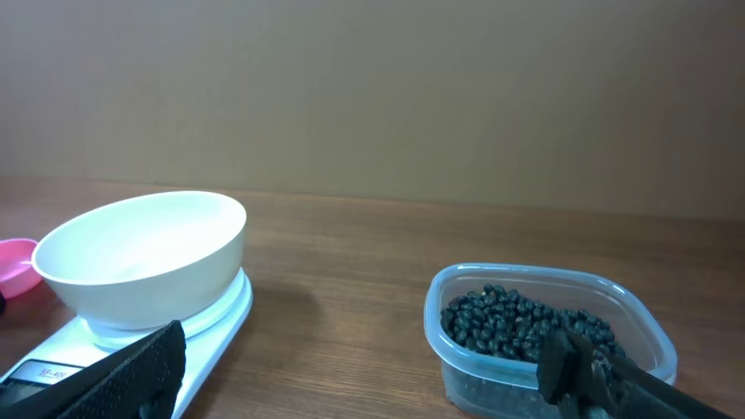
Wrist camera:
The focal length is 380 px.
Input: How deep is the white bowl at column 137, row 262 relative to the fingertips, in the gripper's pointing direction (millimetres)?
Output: The white bowl at column 137, row 262: 256 millimetres.
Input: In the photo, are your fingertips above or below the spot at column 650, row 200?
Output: In the photo, the fingertips are below the spot at column 650, row 200.
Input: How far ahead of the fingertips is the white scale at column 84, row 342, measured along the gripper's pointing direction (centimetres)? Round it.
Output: 17 centimetres.
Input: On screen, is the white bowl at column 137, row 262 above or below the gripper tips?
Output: The white bowl at column 137, row 262 appears above the gripper tips in the image.
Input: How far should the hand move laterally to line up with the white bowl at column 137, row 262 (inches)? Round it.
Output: Estimate: 9 inches left.
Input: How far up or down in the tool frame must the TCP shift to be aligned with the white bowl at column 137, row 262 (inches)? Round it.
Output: Shift 6 inches down.
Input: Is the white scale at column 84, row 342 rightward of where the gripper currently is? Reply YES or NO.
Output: NO
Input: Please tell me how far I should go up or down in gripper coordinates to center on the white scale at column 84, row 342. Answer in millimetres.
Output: Go 164 millimetres down.
